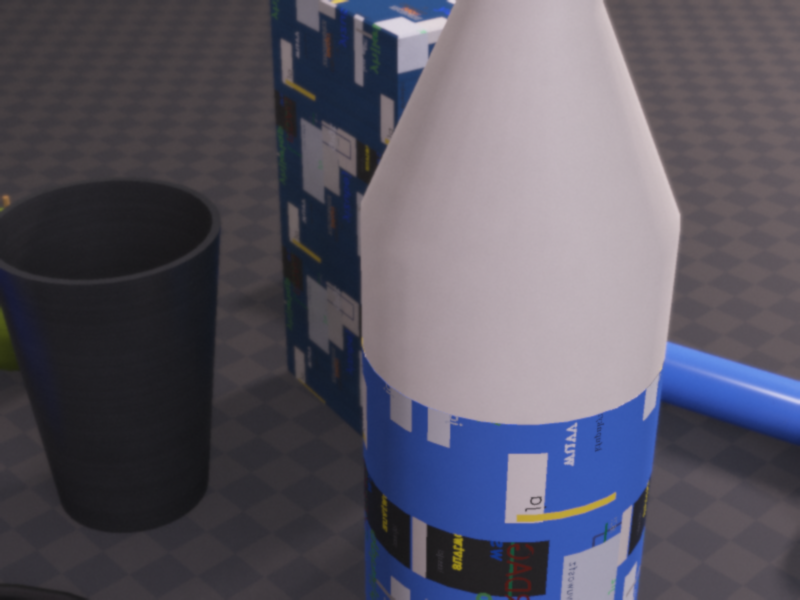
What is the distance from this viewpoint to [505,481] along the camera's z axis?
31.5 centimetres

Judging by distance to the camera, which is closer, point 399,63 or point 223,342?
point 399,63

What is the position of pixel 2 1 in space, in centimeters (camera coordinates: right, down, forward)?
(-31.3, -23.5, 105.8)

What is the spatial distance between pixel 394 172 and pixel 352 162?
0.634 feet

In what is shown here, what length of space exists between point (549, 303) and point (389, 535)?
87 mm

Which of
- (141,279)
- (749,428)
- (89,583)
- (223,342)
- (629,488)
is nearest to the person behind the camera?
(629,488)

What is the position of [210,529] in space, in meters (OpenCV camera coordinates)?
(-0.071, 0.086, 0.505)

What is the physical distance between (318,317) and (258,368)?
0.190 ft

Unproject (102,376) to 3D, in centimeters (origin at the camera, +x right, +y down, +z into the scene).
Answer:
(-10.1, 2.6, 45.8)

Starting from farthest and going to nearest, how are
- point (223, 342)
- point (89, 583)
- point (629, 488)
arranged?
point (223, 342) → point (89, 583) → point (629, 488)

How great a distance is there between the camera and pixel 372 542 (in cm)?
35.6

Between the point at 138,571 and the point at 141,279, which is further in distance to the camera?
the point at 138,571

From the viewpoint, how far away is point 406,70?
0.454 meters

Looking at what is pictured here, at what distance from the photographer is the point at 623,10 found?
104.1 cm

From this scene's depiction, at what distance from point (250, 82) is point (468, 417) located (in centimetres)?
63.4

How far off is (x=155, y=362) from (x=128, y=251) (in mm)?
70

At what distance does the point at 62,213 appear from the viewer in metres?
0.502

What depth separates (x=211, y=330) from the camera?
484 mm

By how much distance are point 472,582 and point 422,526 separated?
0.019m

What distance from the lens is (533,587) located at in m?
0.331

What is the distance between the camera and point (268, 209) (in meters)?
0.740

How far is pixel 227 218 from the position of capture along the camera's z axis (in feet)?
2.396

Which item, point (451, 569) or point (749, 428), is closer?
point (451, 569)
